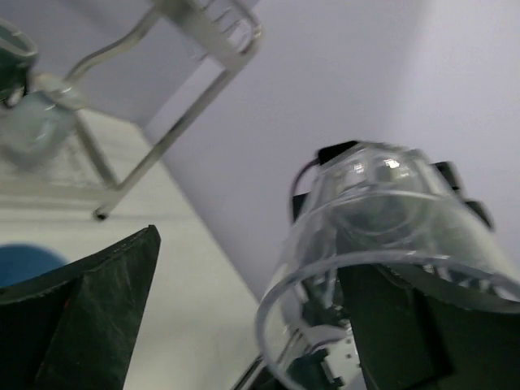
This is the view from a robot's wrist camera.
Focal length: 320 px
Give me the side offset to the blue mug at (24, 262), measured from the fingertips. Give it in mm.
Left by 206 mm

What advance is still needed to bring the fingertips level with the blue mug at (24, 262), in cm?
Roughly 5.2 cm

